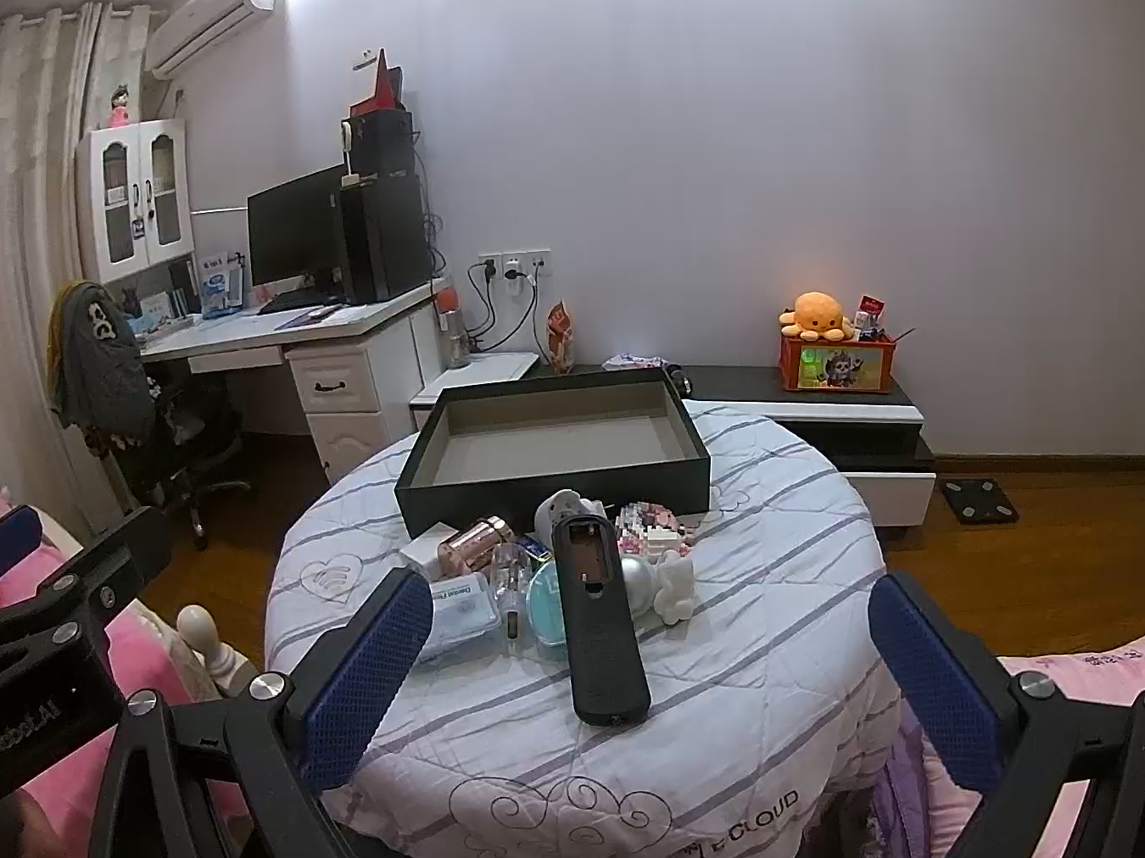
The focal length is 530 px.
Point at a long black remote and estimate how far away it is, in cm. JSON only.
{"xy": [611, 690], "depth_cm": 27.6}
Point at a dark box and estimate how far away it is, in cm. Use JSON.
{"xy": [616, 437], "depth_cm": 60.5}
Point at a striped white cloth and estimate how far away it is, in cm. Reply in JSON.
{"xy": [536, 816], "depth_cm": 22.7}
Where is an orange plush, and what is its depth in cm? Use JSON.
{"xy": [814, 319], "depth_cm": 139.9}
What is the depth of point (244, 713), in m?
0.053
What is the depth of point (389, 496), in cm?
50.2
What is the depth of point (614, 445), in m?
0.591
